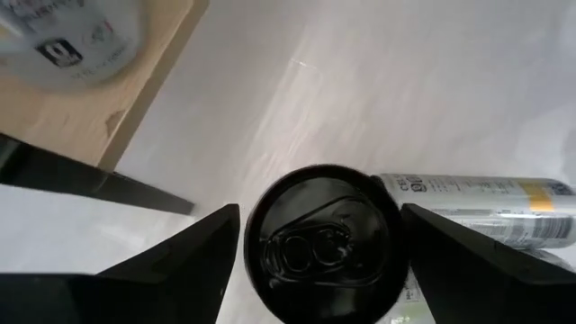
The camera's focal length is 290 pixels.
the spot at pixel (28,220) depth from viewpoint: 23 cm.
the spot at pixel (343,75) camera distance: 28 cm.
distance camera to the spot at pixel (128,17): 9 cm.
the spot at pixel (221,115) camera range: 26 cm.
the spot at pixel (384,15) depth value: 30 cm.
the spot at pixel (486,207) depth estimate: 20 cm.
